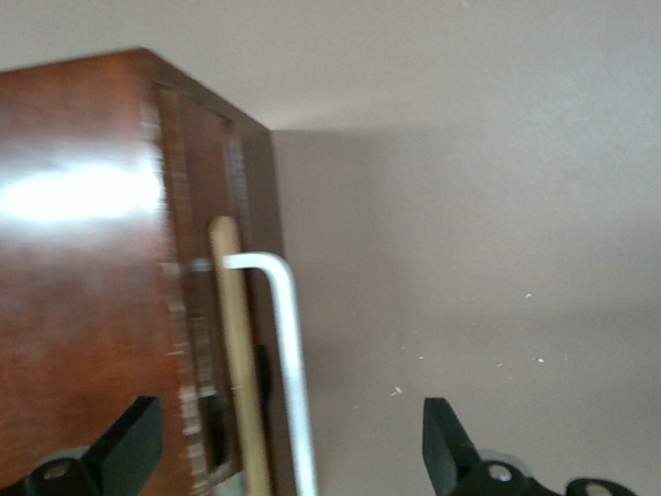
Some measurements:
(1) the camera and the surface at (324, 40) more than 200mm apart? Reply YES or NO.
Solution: YES
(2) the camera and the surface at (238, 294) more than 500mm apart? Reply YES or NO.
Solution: NO
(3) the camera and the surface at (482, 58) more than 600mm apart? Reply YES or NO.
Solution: NO
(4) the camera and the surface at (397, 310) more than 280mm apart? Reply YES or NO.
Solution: YES
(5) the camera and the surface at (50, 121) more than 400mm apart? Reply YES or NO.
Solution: NO
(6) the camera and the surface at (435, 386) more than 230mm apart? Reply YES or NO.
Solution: YES
